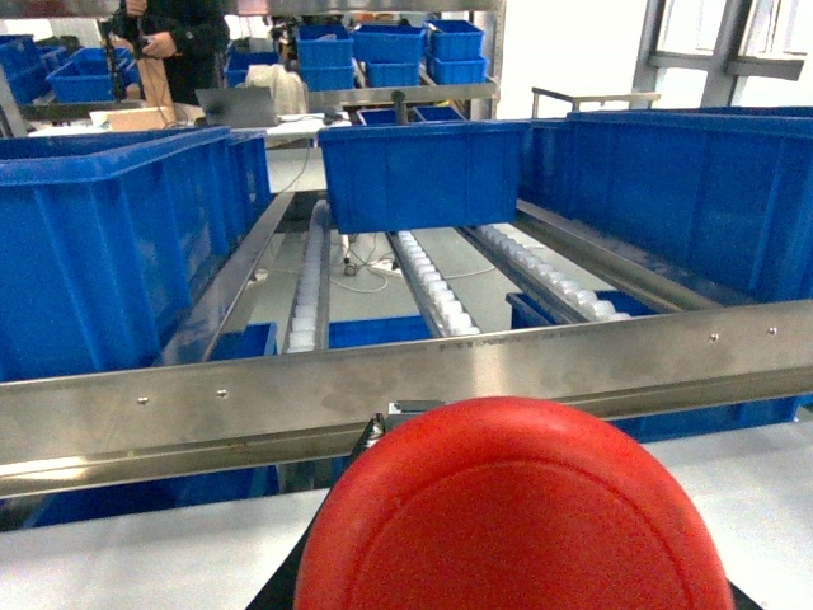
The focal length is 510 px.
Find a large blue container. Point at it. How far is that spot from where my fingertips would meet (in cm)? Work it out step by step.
Where the fingertips would meet: at (461, 431), depth: about 10.0 cm
Large blue container: at (438, 193), depth: about 87.0 cm
Ahead = object depth - fingertip depth = 87.0 - 10.0 = 77.0 cm
Right of the fingertips: about 2.8 cm
Down from the fingertips: about -22.9 cm
Total distance = sqrt(ahead^2 + right^2 + down^2) = sqrt(77.0^2 + 2.8^2 + (-22.9)^2) = 80.4 cm
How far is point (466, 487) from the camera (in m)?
0.067
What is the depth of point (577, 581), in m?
0.060
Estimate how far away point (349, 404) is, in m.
0.406
